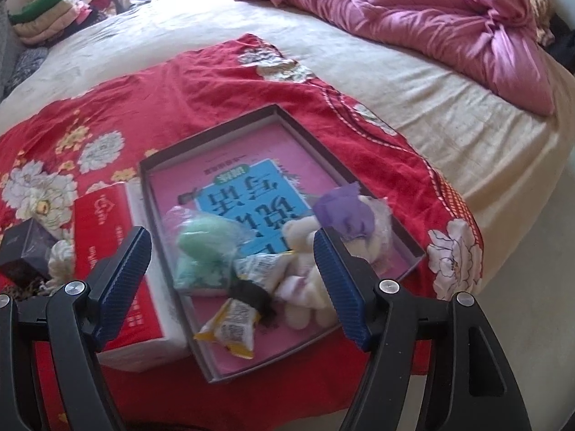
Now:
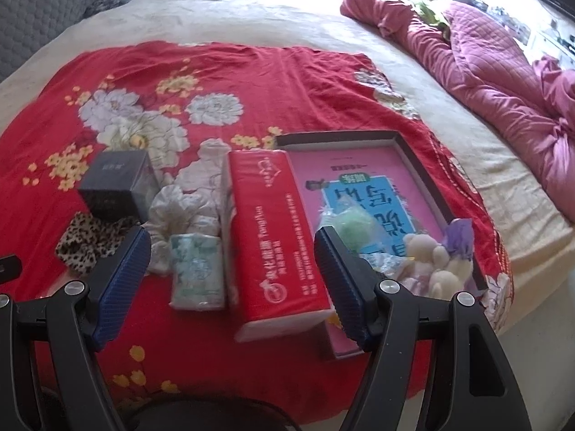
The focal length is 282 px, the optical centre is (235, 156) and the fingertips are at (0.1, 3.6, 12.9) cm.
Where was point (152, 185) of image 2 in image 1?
[50, 245]
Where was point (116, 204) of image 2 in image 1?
[23, 271]
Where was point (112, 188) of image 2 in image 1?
[11, 260]
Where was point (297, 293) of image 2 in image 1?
[124, 325]
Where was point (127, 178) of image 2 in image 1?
[20, 247]
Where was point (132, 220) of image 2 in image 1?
[38, 281]
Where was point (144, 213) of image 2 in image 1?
[46, 272]
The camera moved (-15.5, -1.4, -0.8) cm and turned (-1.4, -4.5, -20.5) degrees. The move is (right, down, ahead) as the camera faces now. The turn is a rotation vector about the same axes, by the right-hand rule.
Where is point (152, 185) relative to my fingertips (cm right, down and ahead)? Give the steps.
Same point in image 1: (50, 245)
Lens distortion: too large to triangulate
Depth ≈ 35.3 cm
Right of the camera ≈ -10.8 cm
Down from the camera ≈ 3.8 cm
Offset = (right, down, depth) − fingertips = (-10.8, 3.8, 35.3) − (0.1, 3.6, 12.9) = (-10.9, 0.2, 22.4) cm
Would the fingertips close on that exact spot? no
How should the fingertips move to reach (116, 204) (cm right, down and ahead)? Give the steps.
Same point in image 1: (23, 271)
Lens distortion: too large to triangulate
Depth ≈ 30.0 cm
Right of the camera ≈ -13.7 cm
Down from the camera ≈ 5.5 cm
Offset = (right, down, depth) − fingertips = (-13.7, 5.5, 30.0) − (0.1, 3.6, 12.9) = (-13.8, 1.9, 17.1) cm
Would the fingertips close on that exact spot? no
